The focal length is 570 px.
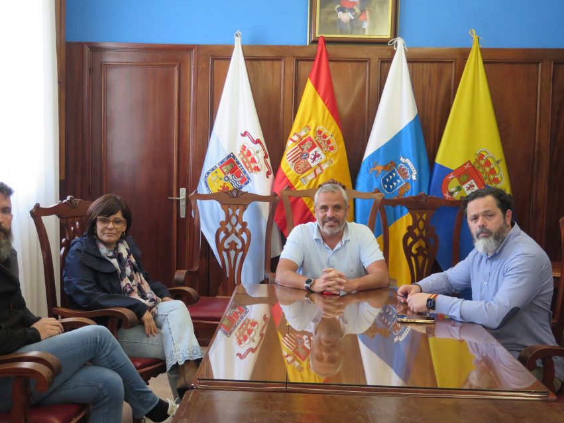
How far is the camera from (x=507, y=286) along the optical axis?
219 cm

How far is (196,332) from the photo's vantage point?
10.0 ft

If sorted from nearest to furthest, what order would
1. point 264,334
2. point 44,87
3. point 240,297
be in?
point 264,334 → point 240,297 → point 44,87

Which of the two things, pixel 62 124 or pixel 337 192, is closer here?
pixel 337 192

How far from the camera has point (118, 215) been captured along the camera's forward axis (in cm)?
261

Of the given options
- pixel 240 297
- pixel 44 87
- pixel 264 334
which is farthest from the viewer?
pixel 44 87

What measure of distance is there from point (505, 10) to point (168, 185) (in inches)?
102

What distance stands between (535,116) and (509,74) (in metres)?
0.33

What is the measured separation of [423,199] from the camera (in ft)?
11.3

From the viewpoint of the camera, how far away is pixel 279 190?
3773 millimetres

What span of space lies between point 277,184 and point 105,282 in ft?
5.11

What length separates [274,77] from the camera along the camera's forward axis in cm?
395

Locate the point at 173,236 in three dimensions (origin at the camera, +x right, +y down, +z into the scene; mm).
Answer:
(-774, 177, 4065)

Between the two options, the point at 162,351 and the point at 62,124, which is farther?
the point at 62,124

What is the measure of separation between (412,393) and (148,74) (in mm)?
3180

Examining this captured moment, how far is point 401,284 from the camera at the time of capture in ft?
12.3

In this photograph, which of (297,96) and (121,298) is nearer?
(121,298)

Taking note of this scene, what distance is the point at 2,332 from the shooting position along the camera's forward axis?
70.4 inches

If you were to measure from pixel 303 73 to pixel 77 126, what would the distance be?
63.4 inches

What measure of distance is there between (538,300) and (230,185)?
6.93 feet

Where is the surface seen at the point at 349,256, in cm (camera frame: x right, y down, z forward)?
(32, 22, 278)

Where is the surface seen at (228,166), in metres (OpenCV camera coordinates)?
(-0.36, -0.30, 3.82)

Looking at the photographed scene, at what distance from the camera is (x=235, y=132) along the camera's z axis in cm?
385
